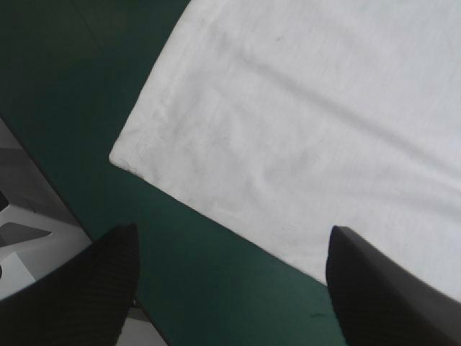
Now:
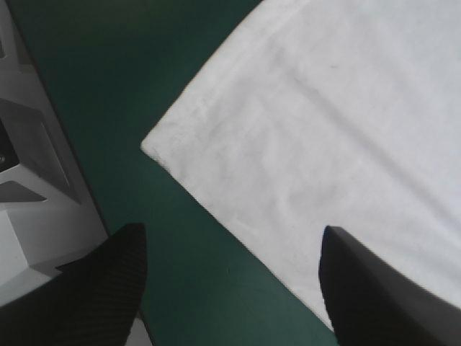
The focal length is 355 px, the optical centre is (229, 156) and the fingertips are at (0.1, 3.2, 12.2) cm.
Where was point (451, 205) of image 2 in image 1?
[424, 143]
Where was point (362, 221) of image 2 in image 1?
[340, 180]
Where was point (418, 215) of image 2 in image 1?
[393, 161]
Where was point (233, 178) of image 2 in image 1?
[205, 169]
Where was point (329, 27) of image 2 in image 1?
[265, 2]
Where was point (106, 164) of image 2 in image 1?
[82, 185]
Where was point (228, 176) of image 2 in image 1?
[201, 168]
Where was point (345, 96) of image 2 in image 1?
[296, 64]
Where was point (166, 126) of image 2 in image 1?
[129, 134]
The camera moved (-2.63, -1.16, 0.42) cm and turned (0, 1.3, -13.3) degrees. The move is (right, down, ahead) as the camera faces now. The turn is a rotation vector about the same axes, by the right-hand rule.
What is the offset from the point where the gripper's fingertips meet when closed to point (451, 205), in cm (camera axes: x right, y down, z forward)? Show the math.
In image 1: (424, 143)
Lens distortion: small
With the camera's turn undone = (424, 143) rotated by (0, -1.3, 13.3) degrees = (412, 187)
Shift in x = 412 − 451 = -39 px
Pixels from centre = 412 − 229 = 183 px
Depth = (focal length × move right − pixels from centre × move ahead) / shift = (355 × (-2.63) − 183 × 0.42) / (-39) = (-933.65 − 76.86) / (-39) = -1010.51 / (-39) = 25.9 cm
Right of the camera ≈ 16.0 cm
Down from the camera ≈ 3.5 cm
Offset = (right, down, depth) − fingertips = (16.0, 3.5, 25.9) − (0.1, 3.2, 12.2) = (15.9, 0.3, 13.7) cm
Between the fingers? no
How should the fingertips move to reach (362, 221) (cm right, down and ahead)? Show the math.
In image 1: (340, 180)
Lens distortion: small
With the camera's turn undone = (340, 180) rotated by (0, -1.3, 13.3) degrees = (323, 204)
Shift in x = 323 − 362 = -39 px
Pixels from centre = 323 − 229 = 94 px
Depth = (focal length × move right − pixels from centre × move ahead) / shift = (355 × (-2.63) − 94 × 0.42) / (-39) = (-933.65 − 39.48) / (-39) = -973.13 / (-39) = 25.0 cm
Right of the camera = (x − centre x) × depth / focal length = (362 − 229) × 25.0 / 355 = 9.4 cm
Down from the camera = (y − centre y) × depth / focal length = (221 − 156) × 25.0 / 355 = 4.6 cm
Offset = (right, down, depth) − fingertips = (9.4, 4.6, 25.0) − (0.1, 3.2, 12.2) = (9.3, 1.4, 12.8) cm
Between the fingers? no
